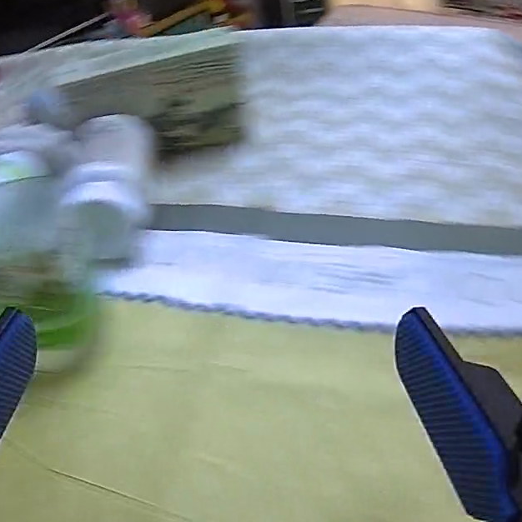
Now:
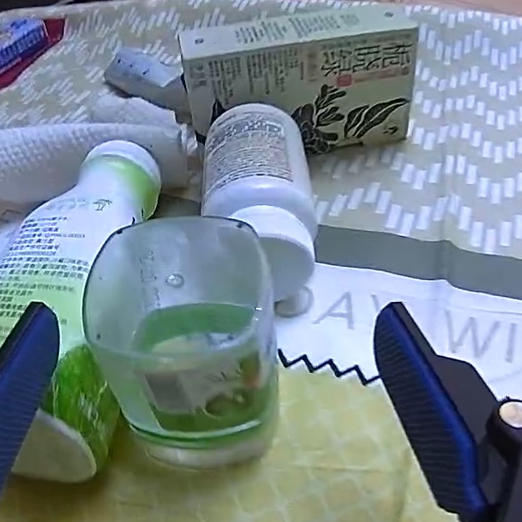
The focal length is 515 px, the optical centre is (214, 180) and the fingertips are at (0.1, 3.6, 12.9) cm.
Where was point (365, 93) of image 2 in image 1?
[204, 100]
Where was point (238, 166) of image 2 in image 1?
[86, 157]
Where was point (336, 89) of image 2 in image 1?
[179, 99]
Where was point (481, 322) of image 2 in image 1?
[289, 263]
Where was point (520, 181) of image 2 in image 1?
[347, 157]
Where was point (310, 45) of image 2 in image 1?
[152, 65]
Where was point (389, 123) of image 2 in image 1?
[227, 124]
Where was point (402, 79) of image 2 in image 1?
[232, 86]
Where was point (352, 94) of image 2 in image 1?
[194, 102]
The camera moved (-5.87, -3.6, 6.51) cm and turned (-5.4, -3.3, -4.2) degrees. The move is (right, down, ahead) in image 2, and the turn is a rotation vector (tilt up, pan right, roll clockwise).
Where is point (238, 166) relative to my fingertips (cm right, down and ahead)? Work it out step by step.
Same point in image 1: (86, 157)
Lens distortion: small
Corrected for the turn = (86, 157) rotated by (5.4, 3.3, 4.2) degrees = (120, 100)
Shift in x = 120 − 238 = -118 px
Pixels from centre = 120 − 214 = -94 px
Depth = (focal length × move right − pixels from centre × move ahead) ÷ shift = (515 × (-5.87) − (-94) × 6.51) ÷ (-118) = (-3023.05 − (-611.94)) ÷ (-118) = -2411.11 ÷ (-118) = 20.4 cm
Right of the camera = (x − centre x) × depth ÷ focal length = (238 − 214) × 20.4 ÷ 515 = 1.0 cm
Down from the camera = (y − centre y) × depth ÷ focal length = (166 − 180) × 20.4 ÷ 515 = -0.6 cm
Offset = (right, down, depth) − fingertips = (1.0, -0.6, 20.4) − (0.1, 3.6, 12.9) = (0.9, -4.2, 7.5) cm
Between the fingers? no
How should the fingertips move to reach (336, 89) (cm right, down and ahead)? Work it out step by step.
Same point in image 1: (179, 99)
Lens distortion: small
Corrected for the turn = (179, 99) rotated by (5.4, 3.3, 4.2) degrees = (216, 47)
Shift in x = 216 − 336 = -120 px
Pixels from centre = 216 − 214 = 2 px
Depth = (focal length × move right − pixels from centre × move ahead) ÷ shift = (515 × (-5.87) − 2 × 6.51) ÷ (-120) = (-3023.05 − 13.02) ÷ (-120) = -3036.07 ÷ (-120) = 25.3 cm
Right of the camera ≈ 6.1 cm
Down from the camera ≈ -4.6 cm
Offset = (right, down, depth) − fingertips = (6.1, -4.6, 25.3) − (0.1, 3.6, 12.9) = (6.0, -8.2, 12.4) cm
Between the fingers? no
